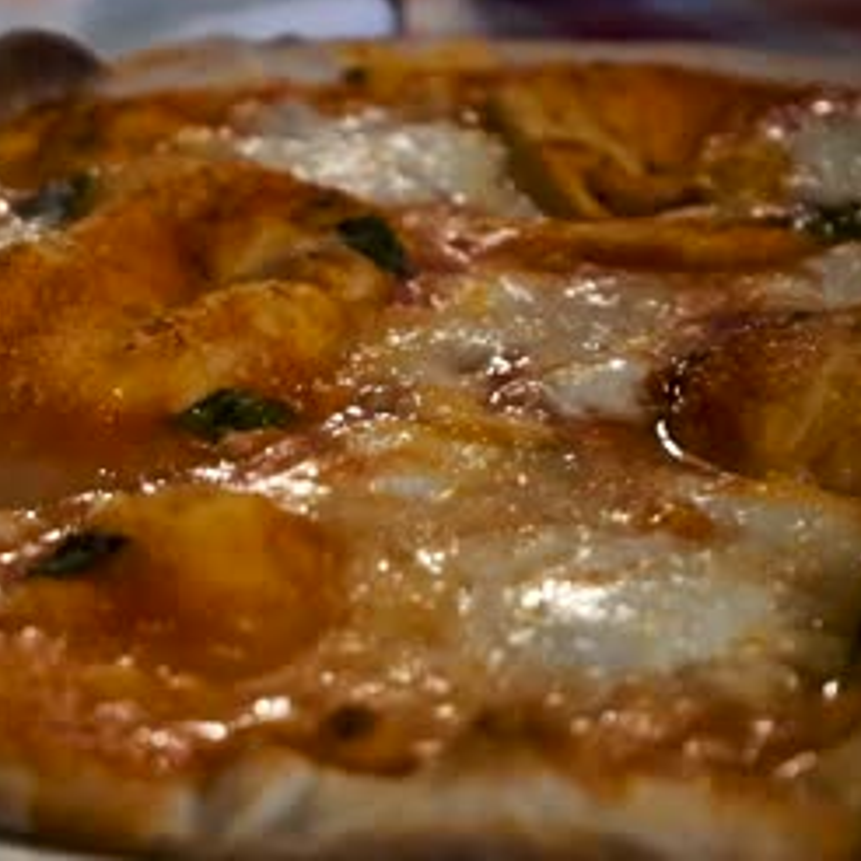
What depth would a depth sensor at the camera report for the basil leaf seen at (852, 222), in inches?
23.5 inches.
